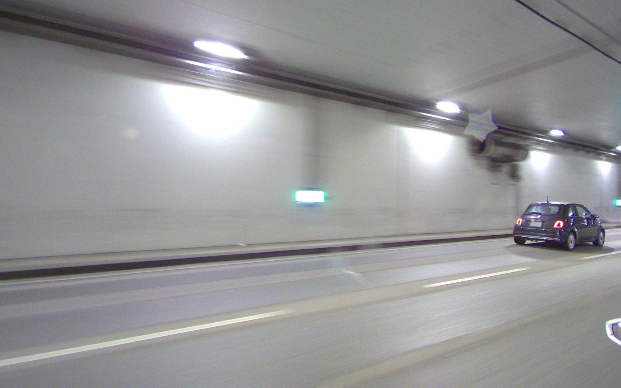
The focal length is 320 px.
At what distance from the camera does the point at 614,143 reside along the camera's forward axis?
20437 mm

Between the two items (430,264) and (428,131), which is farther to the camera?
(428,131)

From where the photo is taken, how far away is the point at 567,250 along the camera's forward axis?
9.38m

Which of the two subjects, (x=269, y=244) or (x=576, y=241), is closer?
(x=269, y=244)

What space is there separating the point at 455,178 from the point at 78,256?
1313 centimetres

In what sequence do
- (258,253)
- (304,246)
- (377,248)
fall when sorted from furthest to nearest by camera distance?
(377,248), (304,246), (258,253)

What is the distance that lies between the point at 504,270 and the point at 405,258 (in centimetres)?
212

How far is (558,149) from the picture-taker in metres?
18.4

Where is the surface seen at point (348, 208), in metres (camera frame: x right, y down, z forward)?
(1.18, 0.39, 10.64)

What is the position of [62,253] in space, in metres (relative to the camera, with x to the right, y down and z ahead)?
(-5.32, 1.17, 6.76)

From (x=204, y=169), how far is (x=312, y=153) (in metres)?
3.34

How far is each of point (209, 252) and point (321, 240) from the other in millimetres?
3431

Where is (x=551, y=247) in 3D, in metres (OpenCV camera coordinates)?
(7.58, 1.56, 10.13)

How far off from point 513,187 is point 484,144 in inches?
126

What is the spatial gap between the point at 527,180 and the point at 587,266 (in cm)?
1082

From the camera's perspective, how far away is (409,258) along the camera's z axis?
788cm

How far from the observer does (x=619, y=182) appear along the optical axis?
23032 millimetres

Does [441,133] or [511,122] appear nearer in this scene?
[441,133]

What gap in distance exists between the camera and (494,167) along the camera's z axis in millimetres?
14989

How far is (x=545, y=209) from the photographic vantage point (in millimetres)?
9725

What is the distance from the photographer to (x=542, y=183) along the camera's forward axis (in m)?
17.4

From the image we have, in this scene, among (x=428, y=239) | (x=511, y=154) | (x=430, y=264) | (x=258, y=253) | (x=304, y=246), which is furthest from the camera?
(x=511, y=154)

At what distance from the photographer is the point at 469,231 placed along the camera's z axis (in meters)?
13.1
